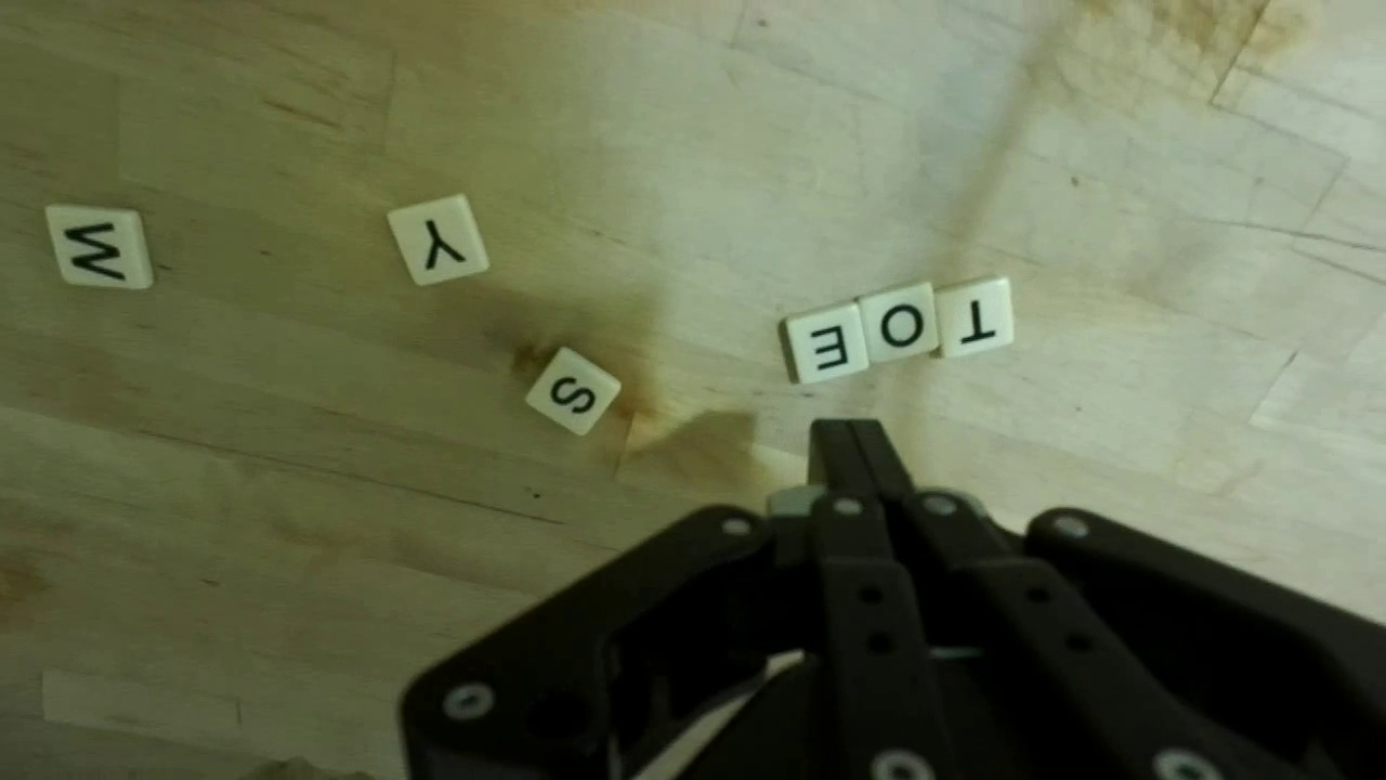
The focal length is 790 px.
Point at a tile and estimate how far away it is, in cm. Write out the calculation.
Position in the image: (575, 391)
Edge pixels: (543, 372), (603, 412)
Size in pixels = √((603 − 543)² + (412 − 372)²) = 72 px
Real size ≈ 1.9 cm
Distance from the camera = focal length × real size ÷ size in pixels = 790 × 1.9 ÷ 72 = 20.8 cm
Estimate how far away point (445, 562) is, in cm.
23.5
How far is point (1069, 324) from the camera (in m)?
0.208
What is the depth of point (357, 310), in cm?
19.8
